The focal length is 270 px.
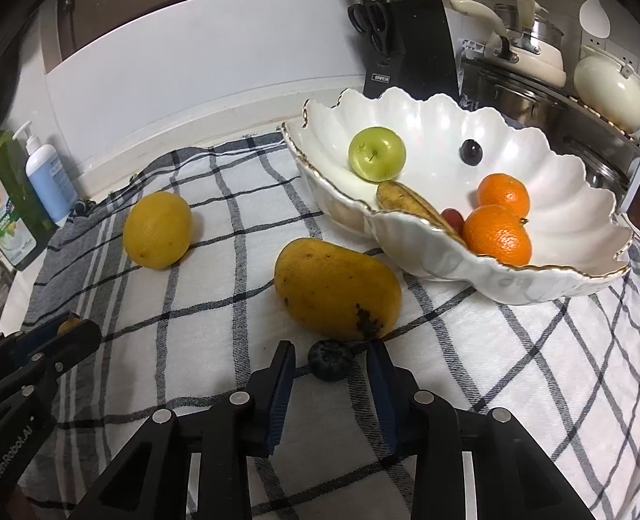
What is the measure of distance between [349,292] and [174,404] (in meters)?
0.111

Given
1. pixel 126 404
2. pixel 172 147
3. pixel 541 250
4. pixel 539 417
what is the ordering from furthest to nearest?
pixel 172 147, pixel 541 250, pixel 126 404, pixel 539 417

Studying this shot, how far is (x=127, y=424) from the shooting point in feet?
0.330

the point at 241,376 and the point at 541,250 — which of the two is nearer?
the point at 241,376

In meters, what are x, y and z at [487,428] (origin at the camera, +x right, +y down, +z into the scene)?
(0.047, 0.047, 0.053)

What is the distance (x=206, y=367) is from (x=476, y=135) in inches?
13.44

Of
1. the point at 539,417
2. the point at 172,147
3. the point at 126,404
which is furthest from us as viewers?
the point at 172,147

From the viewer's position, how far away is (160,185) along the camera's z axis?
27.5 cm

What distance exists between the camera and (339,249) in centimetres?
13.8

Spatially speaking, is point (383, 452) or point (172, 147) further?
point (172, 147)

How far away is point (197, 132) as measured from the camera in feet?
1.148

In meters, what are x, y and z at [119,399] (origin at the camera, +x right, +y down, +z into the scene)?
(-0.124, 0.082, 0.111)

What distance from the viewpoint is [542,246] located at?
16.1 cm

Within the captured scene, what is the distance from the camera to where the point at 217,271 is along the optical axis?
175 mm

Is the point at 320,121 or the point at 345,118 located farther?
the point at 345,118

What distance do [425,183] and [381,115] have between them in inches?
3.83

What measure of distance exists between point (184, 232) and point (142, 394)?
0.112 m

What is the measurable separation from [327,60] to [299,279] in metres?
0.422

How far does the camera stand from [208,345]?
0.449ft

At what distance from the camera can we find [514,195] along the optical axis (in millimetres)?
157

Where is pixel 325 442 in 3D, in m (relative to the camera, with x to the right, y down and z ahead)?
(0.002, 0.082, 0.100)

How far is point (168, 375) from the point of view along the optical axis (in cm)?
12.4

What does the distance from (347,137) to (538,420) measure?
268 millimetres
